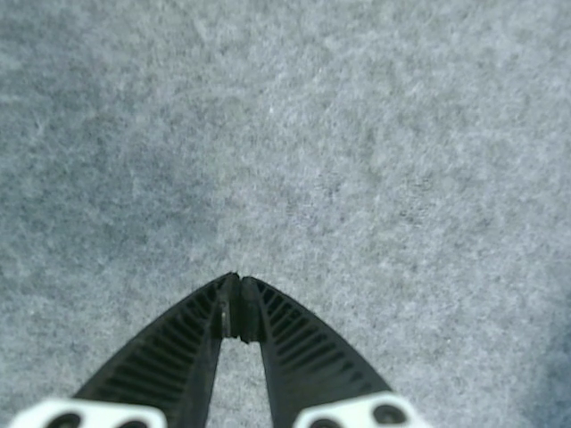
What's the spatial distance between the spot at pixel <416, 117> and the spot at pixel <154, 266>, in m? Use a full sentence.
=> In the real scene, the spot at pixel <416, 117> and the spot at pixel <154, 266> are separated by 0.120 m, point to point.
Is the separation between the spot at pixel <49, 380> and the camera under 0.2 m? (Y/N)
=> Y
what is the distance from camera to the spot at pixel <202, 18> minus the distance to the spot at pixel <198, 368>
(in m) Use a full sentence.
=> The additional distance from the camera to the spot at pixel <202, 18>, beyond the spot at pixel <198, 368>, is 0.066 m.
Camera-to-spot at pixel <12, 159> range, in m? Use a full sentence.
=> From where the picture was taken, the spot at pixel <12, 159> is about 0.155 m away.
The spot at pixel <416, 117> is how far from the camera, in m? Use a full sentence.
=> The depth of the spot at pixel <416, 117> is 0.165 m.
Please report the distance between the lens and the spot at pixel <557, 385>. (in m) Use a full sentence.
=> The estimated depth of the spot at pixel <557, 385> from the camera is 0.169 m.
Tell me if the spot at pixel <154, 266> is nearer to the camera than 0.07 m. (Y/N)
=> N
